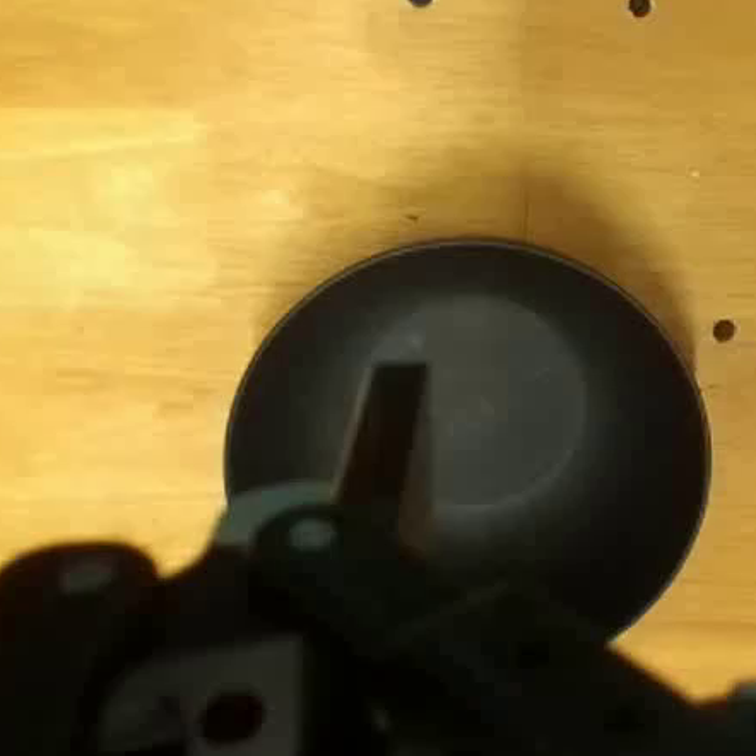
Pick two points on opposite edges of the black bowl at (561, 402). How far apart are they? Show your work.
Actual size ≈ 16.8 cm
Edge pixels: (274, 330), (707, 490)
Size in pixels = √((707 − 274)² + (490 − 330)²) = 462 px
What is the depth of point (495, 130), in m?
0.48
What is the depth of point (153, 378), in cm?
50.2
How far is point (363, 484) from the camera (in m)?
0.13
